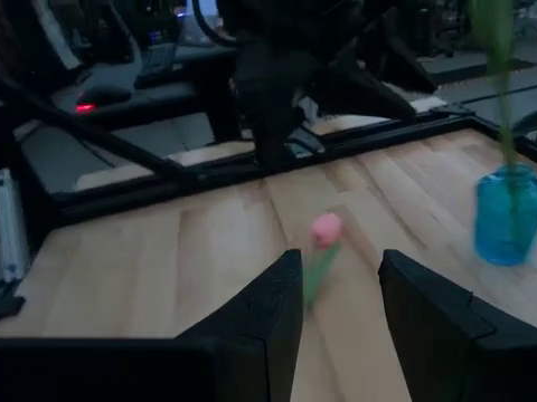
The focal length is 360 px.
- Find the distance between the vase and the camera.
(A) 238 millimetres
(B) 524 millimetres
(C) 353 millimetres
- C
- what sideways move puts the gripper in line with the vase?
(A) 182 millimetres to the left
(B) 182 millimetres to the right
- B
